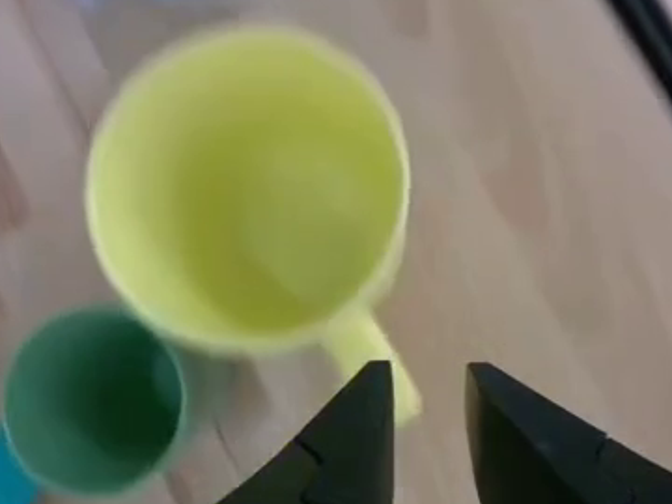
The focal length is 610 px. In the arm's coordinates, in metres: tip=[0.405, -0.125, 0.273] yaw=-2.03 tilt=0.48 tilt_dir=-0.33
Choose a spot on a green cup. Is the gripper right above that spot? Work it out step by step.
Green cup: pixel (96, 409)
Where the gripper would land: (435, 374)
Offset right in the image ≈ -0.186 m
Offset up in the image ≈ -0.023 m
Image right, in the arm's axes = (cos(yaw), sin(yaw)) = (cos(-2.03), sin(-2.03)) = (-0.443, -0.896)
Image up, in the arm's axes = (-sin(yaw), cos(yaw)) = (0.896, -0.443)
Move = offset right × image right + offset up × image up = -0.186 × (-0.443, -0.896) + (-0.023) × (0.896, -0.443) = (0.062, 0.177) m
New position = tip + move = (0.405, -0.125) + (0.062, 0.177) = (0.467, 0.052) m
Length of the move = √(0.062² + 0.177²) = 0.188 m
Lined up (within 0.02 m)? 0.188 ≥ 0.02, so no
